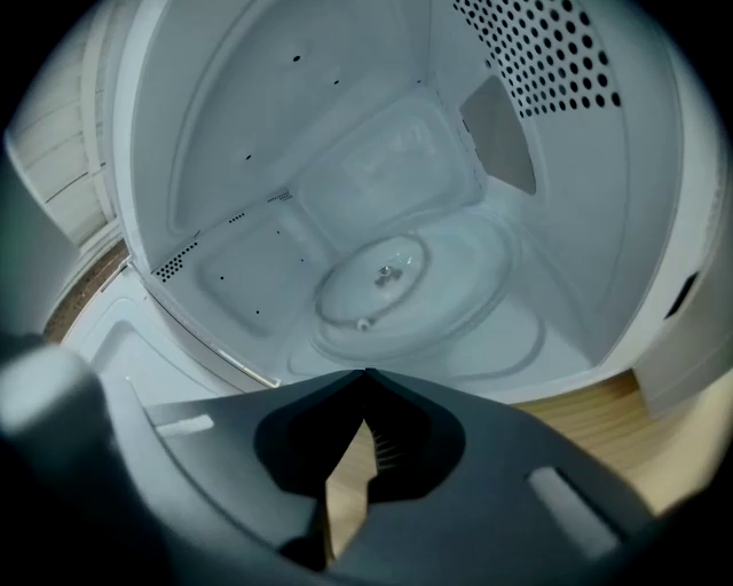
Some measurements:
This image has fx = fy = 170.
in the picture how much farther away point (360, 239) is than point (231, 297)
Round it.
14 cm.
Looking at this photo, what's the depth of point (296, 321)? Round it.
24 cm.
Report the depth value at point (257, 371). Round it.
17 cm.
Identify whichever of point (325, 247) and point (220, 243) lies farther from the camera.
Point (325, 247).
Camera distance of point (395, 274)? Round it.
19 cm.
